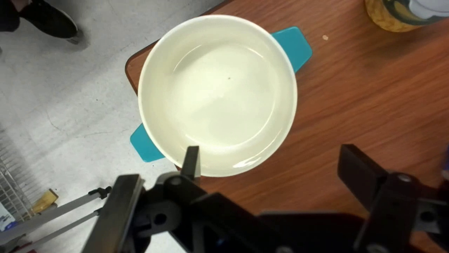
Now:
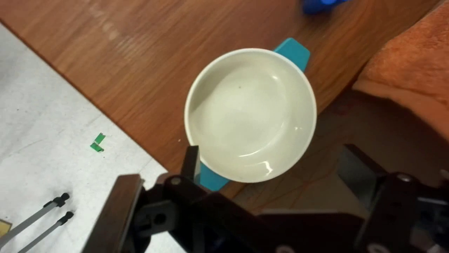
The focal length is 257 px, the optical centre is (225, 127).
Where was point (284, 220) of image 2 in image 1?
on the gripper
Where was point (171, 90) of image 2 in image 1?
[266, 198]
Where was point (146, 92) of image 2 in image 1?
[241, 193]
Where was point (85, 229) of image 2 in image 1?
hidden
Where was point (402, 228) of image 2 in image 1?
on the gripper
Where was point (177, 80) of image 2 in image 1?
[275, 191]
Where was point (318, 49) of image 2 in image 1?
hidden
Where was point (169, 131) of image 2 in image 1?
hidden
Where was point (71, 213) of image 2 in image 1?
hidden
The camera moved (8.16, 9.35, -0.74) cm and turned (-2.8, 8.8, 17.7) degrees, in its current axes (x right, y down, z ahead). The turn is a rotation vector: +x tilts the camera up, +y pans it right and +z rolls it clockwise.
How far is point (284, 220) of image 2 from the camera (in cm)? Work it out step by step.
Match in image 1: it moves with the camera, so can't triangulate
Depth by eye ≈ 9.2 cm
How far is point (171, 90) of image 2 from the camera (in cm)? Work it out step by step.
Match in image 1: (266, 198)
Lens distortion: small
Corrected for the turn = (266, 198) rotated by (2.8, -8.8, -17.7) degrees = (244, 174)
Disparity in y = 174 - 90 = 84 px
Pixels from centre = 174 - 127 = 47 px
Depth = (focal length · move down - pixels from centre · move ahead) / disparity = (257 · 9.35 - 47 · (-0.74)) / 84 = (2402.95 - (-34.78)) / 84 = 2437.73 / 84 = 29.0 cm
